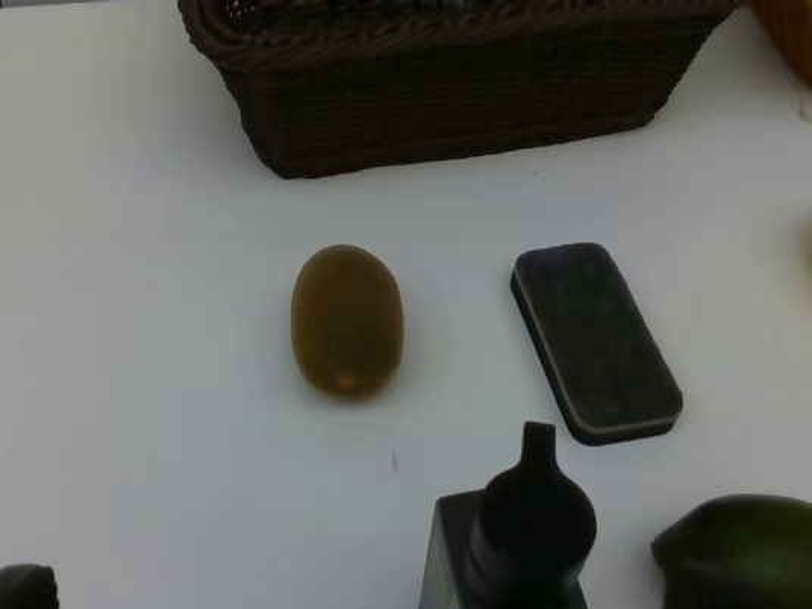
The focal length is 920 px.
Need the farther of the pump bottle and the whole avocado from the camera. The whole avocado is deeper.
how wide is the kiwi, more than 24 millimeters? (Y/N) Y
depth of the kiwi 426 millimeters or so.
